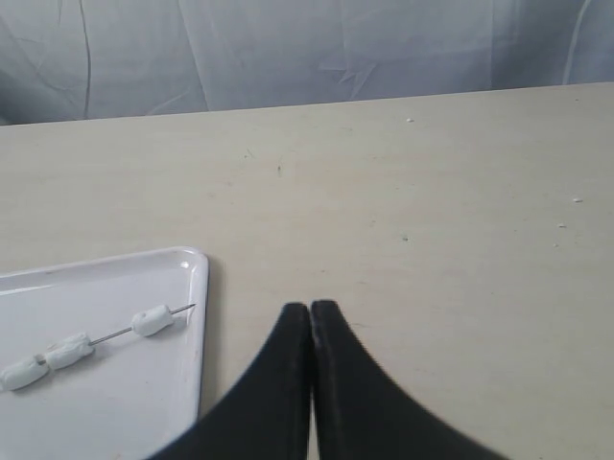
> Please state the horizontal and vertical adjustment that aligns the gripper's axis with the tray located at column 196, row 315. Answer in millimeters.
You'd move 83 millimeters left and 131 millimeters down.
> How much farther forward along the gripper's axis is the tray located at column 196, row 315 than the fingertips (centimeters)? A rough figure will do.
I'd say 22 centimeters.
